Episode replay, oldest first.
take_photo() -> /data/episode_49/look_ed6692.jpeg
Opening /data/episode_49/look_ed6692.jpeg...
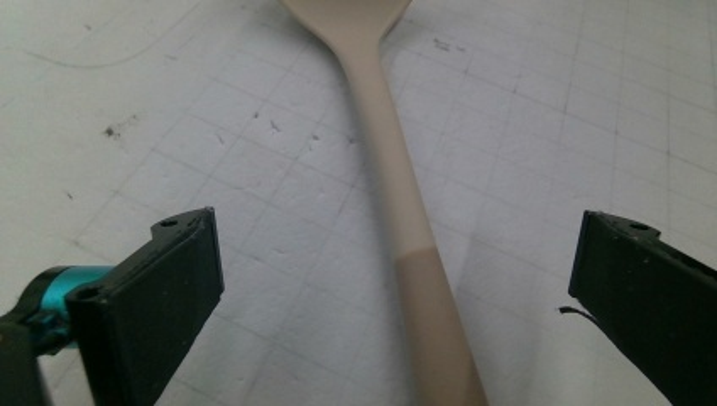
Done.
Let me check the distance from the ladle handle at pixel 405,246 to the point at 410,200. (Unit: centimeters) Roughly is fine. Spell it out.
two centimetres

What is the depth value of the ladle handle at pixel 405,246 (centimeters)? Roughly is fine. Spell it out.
twelve centimetres

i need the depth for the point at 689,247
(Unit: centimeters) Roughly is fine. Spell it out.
fourteen centimetres

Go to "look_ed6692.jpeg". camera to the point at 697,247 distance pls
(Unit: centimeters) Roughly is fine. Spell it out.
fourteen centimetres

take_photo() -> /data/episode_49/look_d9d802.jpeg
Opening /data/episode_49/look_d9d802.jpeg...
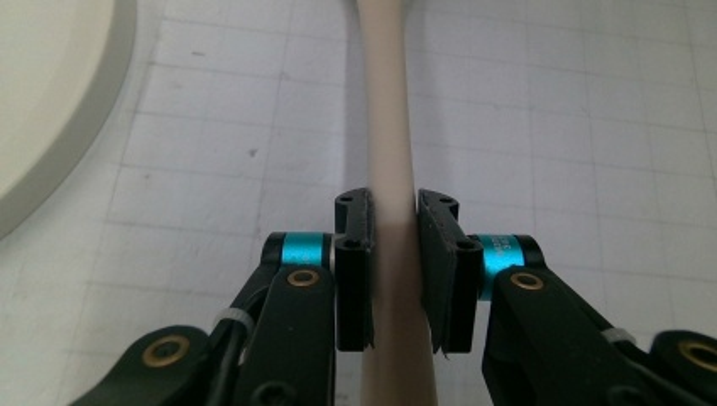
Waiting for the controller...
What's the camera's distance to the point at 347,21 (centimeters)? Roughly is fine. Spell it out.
fourteen centimetres

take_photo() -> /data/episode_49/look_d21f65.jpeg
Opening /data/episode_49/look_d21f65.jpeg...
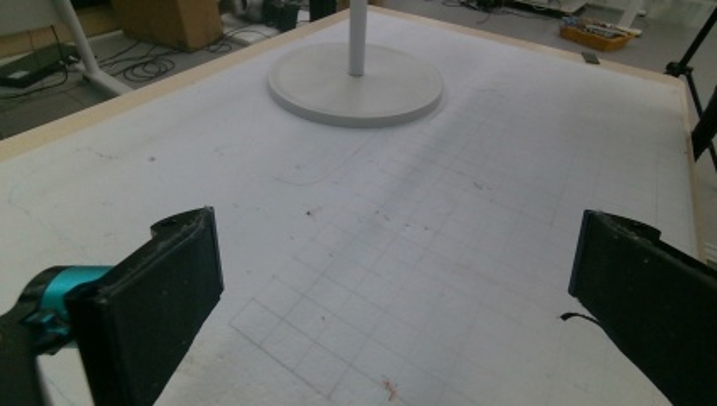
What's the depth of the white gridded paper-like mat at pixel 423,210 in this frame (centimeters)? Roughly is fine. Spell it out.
twenty-nine centimetres

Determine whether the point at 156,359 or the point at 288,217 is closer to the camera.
the point at 156,359

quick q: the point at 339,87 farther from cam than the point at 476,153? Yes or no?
yes

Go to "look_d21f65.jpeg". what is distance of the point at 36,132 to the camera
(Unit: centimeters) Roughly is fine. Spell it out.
thirty-four centimetres

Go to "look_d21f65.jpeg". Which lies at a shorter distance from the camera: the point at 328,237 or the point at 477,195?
the point at 328,237

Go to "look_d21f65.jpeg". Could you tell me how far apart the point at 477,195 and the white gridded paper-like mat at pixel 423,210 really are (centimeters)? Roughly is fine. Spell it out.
five centimetres

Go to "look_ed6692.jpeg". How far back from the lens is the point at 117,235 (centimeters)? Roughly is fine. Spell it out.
twelve centimetres

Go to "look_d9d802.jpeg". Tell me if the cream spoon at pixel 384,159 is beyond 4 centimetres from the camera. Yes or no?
yes

